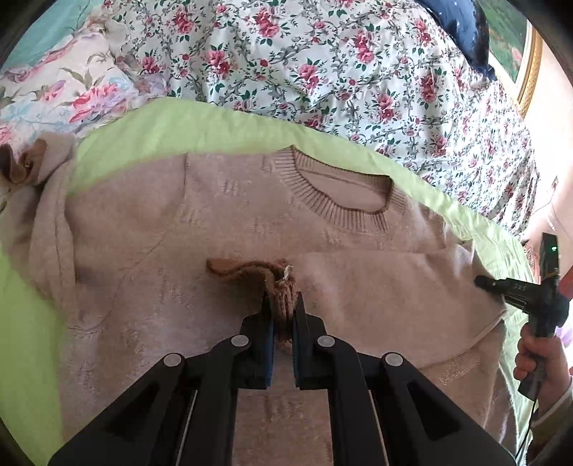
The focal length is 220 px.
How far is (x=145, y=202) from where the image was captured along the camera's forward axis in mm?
168

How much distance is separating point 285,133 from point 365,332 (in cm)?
27.4

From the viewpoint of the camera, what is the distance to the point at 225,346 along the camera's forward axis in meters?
0.073

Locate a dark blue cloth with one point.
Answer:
[462, 25]

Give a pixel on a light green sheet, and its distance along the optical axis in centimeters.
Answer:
(186, 121), 24.6 centimeters

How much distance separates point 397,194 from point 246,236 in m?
0.219

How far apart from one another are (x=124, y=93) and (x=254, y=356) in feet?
1.294

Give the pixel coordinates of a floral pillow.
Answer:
[72,85]

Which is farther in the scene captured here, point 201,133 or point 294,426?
point 201,133

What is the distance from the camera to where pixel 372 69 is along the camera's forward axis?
248 mm

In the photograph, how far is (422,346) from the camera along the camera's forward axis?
0.150 metres

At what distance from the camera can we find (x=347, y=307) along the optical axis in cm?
16.6

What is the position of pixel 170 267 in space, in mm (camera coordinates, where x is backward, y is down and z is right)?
(-142, 18, -79)

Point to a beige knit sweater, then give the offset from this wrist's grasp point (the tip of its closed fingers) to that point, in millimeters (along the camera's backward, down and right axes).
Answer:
[222,214], offset (-53, -57, -50)

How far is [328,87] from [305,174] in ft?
0.603

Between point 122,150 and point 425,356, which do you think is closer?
point 425,356

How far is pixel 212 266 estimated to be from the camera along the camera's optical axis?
0.150m

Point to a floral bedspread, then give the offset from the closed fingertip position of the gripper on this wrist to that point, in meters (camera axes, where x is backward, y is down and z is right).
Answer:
(322, 64), offset (-0.118, -0.298, 0.061)

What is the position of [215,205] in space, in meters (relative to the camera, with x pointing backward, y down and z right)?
(-0.186, -0.031, -0.058)

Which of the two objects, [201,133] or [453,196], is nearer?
[201,133]

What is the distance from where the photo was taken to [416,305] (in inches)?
6.92

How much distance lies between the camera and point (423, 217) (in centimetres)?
28.0
